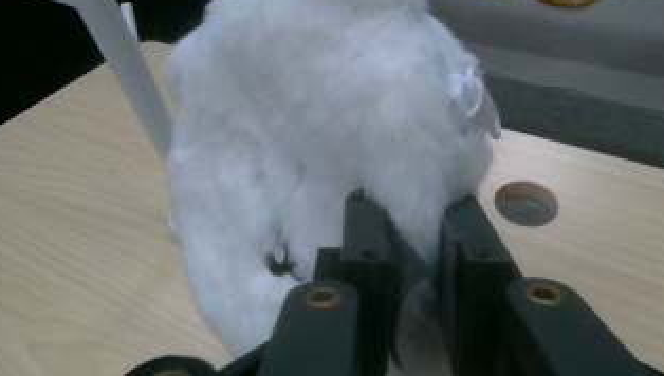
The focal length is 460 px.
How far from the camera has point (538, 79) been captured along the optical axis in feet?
5.062

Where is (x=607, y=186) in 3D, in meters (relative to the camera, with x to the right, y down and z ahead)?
(0.224, -0.001, 0.357)

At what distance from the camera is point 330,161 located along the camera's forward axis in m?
0.104

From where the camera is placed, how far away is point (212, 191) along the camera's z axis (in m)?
0.140

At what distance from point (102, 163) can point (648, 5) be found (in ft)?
7.063

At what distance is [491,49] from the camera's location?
170.5 cm

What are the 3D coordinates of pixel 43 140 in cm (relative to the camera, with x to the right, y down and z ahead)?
(-30.3, -5.0, 50.6)

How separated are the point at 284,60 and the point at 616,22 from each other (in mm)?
2080

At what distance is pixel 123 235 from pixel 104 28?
0.618 feet

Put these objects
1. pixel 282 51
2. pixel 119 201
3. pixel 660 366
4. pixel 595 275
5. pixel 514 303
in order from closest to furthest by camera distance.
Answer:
pixel 514 303 < pixel 282 51 < pixel 660 366 < pixel 595 275 < pixel 119 201

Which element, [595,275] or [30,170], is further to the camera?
[30,170]

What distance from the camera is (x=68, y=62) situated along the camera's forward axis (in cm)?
90.7

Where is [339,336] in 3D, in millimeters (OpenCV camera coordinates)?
(1, 20, 62)

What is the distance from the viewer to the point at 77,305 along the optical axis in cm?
34.9

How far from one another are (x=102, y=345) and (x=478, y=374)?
0.314 meters

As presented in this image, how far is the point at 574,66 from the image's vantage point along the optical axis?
156.6cm

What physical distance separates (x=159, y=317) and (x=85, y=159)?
8.79 inches

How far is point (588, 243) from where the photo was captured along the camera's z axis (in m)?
0.322

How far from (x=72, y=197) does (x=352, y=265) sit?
0.432 metres

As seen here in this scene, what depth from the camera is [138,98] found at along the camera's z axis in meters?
0.296

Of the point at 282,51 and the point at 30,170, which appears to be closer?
the point at 282,51

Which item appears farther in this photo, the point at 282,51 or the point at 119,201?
the point at 119,201

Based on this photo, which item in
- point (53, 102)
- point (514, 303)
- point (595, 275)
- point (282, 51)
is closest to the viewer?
point (514, 303)
